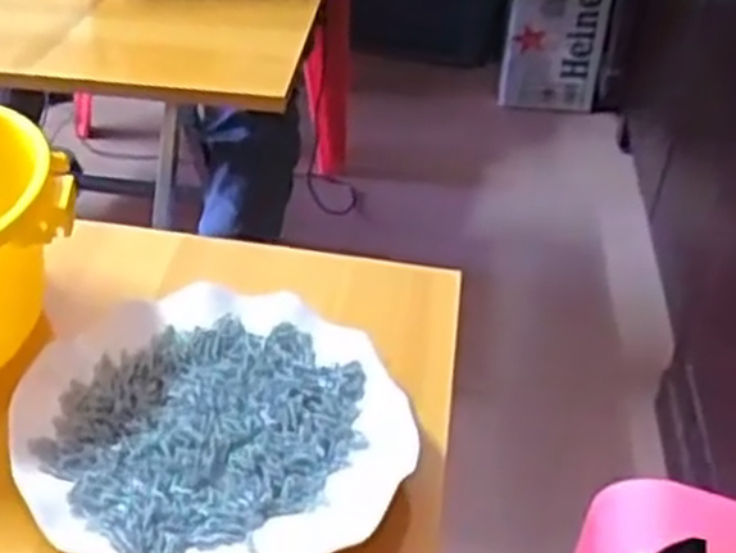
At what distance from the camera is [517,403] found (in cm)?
129.0

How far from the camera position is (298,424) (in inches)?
19.29

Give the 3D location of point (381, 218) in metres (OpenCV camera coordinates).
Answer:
(0.016, -0.085, 1.464)

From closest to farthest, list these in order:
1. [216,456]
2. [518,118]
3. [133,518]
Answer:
[133,518] → [216,456] → [518,118]

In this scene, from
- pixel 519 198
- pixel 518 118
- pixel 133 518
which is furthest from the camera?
pixel 518 118

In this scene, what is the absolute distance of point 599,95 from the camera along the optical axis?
5.984ft

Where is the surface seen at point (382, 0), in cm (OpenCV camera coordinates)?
(2.6, -49.9, 179.5)

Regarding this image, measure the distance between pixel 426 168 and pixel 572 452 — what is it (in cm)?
53.7

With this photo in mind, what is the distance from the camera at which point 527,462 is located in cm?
123.8

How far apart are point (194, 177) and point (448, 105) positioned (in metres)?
0.577

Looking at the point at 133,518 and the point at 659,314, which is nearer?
the point at 133,518

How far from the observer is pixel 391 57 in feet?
5.932

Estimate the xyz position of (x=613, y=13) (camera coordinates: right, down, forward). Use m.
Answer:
(0.404, -0.446, 1.746)

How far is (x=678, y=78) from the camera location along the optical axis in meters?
1.813

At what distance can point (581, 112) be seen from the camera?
5.942 feet

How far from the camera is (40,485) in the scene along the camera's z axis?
1.440 feet

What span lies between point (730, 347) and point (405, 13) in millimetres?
952

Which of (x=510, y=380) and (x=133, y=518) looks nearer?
(x=133, y=518)

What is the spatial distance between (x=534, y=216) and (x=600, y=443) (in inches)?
16.20

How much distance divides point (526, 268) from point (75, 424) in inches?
41.08

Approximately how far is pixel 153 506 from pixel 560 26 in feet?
4.811

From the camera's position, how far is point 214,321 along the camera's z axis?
0.538m

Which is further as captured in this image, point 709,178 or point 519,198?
point 519,198
